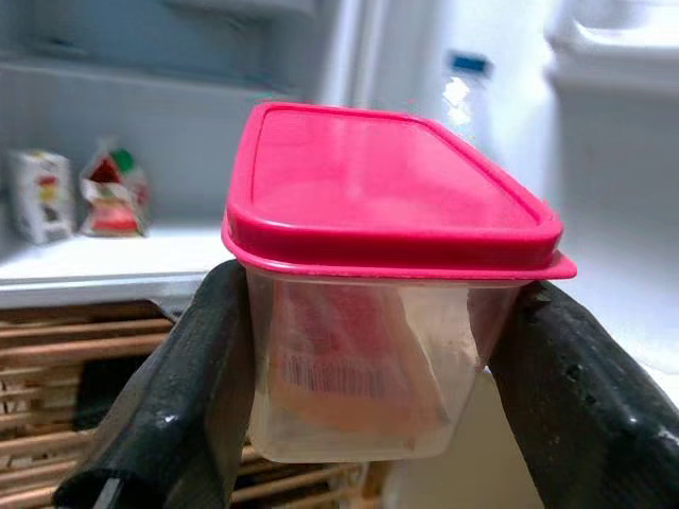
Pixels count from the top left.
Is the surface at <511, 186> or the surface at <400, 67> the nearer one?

the surface at <511, 186>

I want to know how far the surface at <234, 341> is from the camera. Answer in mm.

about 72 mm

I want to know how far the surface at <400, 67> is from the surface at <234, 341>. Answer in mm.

about 357 mm

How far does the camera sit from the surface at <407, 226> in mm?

about 70 mm

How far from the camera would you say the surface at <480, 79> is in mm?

about 330 mm

